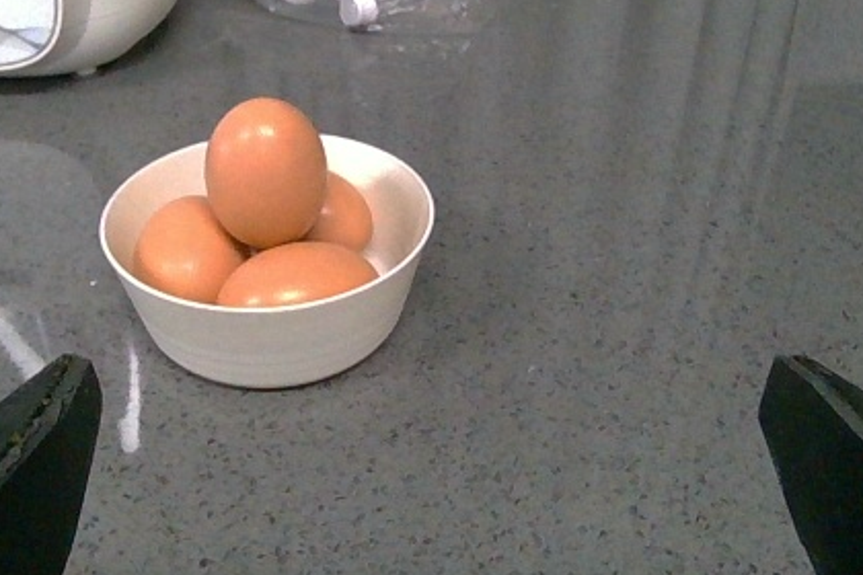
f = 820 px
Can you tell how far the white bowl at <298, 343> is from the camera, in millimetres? approximately 257 millimetres
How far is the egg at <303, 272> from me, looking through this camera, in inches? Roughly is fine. approximately 10 inches
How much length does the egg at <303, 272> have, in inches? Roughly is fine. approximately 2 inches
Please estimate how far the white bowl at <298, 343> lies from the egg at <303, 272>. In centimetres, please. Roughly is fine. approximately 2 centimetres
